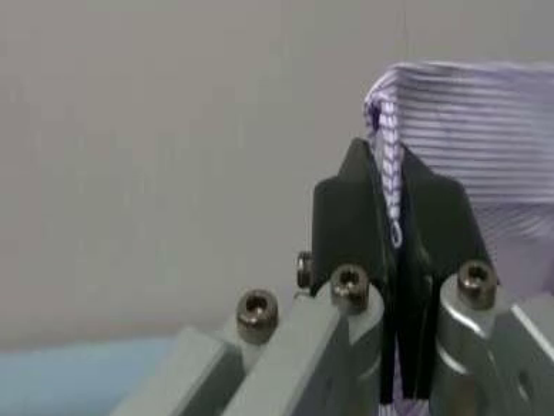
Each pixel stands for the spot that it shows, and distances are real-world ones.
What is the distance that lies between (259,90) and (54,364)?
0.429m

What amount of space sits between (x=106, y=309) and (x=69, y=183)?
13.9 cm

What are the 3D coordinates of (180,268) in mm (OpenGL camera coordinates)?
(-125, -59, -636)

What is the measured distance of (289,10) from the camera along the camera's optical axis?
527 millimetres

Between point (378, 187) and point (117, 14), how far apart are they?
523 millimetres

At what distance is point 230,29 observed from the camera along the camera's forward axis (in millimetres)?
546

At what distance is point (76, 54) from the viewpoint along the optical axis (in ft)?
1.939

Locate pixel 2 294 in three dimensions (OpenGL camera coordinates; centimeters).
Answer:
(-38.2, -8.9, -70.3)

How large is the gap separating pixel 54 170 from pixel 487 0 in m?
0.562

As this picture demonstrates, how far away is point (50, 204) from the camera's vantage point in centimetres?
65.1

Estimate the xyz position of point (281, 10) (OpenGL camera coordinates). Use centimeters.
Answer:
(0.6, 17.2, -52.9)

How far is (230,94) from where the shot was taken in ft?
1.870

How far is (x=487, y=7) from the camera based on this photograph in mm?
486

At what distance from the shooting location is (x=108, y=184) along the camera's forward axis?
627 mm

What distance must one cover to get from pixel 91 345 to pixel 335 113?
424mm

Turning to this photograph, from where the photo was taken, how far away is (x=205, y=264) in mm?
626

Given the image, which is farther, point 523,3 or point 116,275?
point 116,275

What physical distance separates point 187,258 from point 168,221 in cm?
4.4

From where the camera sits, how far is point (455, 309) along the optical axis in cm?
8.8
